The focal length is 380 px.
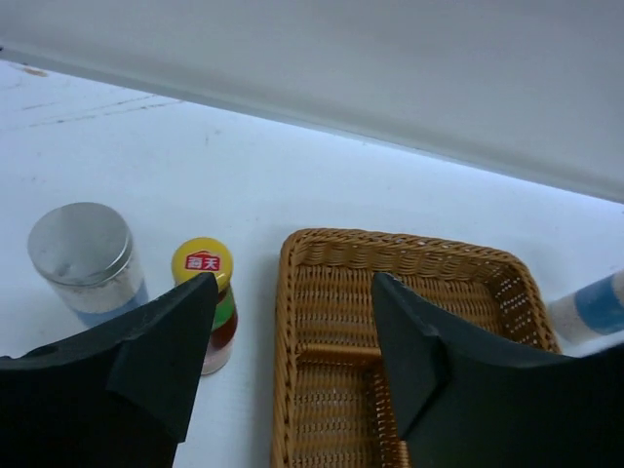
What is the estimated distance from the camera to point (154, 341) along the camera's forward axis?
0.302 feet

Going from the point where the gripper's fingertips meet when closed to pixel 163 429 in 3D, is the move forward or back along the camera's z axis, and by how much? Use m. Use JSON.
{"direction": "back", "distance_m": 0.052}

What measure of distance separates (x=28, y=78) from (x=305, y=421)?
1.761ft

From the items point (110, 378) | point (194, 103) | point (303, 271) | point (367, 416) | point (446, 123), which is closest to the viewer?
point (110, 378)

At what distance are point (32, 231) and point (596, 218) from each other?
74.6 centimetres

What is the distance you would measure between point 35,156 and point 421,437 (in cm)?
50.1

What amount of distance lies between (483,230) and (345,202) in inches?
8.05

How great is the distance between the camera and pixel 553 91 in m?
0.505

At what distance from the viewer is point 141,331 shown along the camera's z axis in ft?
0.289

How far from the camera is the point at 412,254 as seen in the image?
0.426m

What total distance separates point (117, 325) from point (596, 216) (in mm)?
738

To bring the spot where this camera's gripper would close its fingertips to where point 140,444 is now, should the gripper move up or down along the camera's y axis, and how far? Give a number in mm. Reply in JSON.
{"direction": "down", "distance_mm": 30}

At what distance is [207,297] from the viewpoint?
140 millimetres

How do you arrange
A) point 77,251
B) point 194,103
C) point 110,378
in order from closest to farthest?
point 110,378 → point 77,251 → point 194,103

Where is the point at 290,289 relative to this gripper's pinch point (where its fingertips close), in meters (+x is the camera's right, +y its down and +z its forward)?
(-0.009, 0.029, 0.204)

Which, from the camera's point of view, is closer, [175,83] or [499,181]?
[175,83]

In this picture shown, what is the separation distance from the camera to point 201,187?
18.13 inches

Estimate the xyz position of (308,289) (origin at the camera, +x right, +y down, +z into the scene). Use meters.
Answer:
(0.004, 0.054, 0.416)

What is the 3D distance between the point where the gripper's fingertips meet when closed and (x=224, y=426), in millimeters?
250

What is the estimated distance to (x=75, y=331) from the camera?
1.142 feet

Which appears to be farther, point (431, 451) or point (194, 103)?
point (194, 103)

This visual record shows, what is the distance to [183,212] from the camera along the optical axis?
1.437ft

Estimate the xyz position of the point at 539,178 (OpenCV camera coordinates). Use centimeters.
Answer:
(39.3, -10.1, 63.1)

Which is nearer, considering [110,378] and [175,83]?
[110,378]

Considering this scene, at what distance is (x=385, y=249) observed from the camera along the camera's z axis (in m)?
0.414

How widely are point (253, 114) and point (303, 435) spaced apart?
0.419 meters

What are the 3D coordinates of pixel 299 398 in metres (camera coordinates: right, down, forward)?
(-0.005, 0.150, 0.357)
